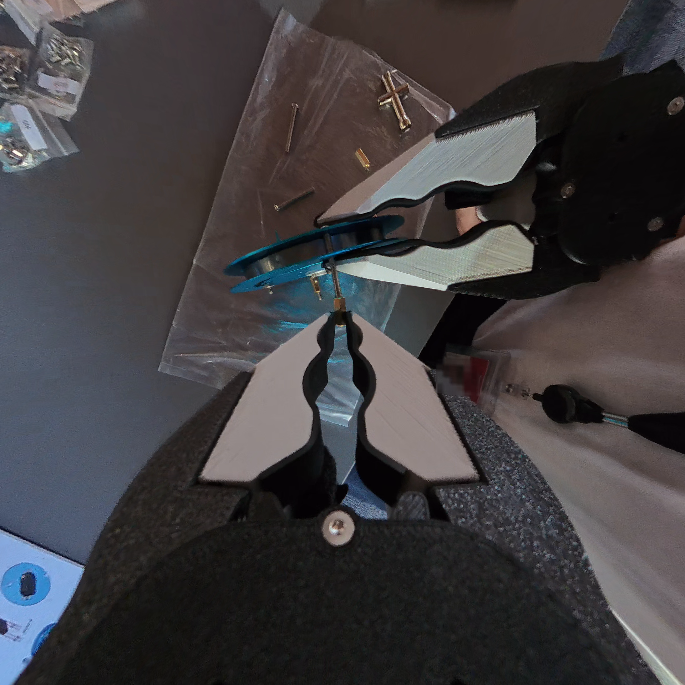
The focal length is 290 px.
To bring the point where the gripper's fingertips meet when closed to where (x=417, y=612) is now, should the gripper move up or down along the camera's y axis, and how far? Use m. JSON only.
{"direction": "down", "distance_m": 0.054}

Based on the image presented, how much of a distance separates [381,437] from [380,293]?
7.91 inches

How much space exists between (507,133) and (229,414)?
0.153 meters

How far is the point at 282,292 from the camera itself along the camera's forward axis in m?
0.254

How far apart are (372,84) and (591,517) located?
390 millimetres

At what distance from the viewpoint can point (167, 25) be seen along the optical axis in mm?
229

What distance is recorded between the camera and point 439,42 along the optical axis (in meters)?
0.245

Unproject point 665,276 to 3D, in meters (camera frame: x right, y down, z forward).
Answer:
(0.233, -0.048, 0.208)

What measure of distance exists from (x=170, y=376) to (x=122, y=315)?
64mm

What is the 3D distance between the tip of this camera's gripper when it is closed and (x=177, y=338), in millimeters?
174

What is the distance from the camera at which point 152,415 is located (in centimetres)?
25.4

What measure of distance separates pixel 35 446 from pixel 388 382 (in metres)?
0.330

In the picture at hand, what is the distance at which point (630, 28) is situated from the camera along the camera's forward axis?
993 millimetres

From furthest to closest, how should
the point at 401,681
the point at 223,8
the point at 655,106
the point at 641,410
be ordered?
the point at 223,8
the point at 641,410
the point at 655,106
the point at 401,681

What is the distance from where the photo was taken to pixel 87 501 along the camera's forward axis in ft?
0.837

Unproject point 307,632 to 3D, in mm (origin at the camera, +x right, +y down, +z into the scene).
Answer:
(-5, 41, 40)

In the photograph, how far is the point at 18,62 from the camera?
223mm

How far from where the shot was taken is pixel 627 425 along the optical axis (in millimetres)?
198

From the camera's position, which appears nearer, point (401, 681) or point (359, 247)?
point (401, 681)

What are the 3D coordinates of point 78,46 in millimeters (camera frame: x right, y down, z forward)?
(-207, -232, 225)

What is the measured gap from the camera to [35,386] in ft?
0.802

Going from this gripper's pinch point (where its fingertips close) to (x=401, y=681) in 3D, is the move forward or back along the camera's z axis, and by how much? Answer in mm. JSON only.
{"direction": "back", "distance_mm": 116}

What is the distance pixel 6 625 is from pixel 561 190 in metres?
0.522

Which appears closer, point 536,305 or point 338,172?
point 338,172

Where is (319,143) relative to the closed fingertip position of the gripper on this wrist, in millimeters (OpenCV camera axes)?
(-19, -155, 93)

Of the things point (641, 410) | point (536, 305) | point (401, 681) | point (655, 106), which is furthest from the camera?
point (536, 305)
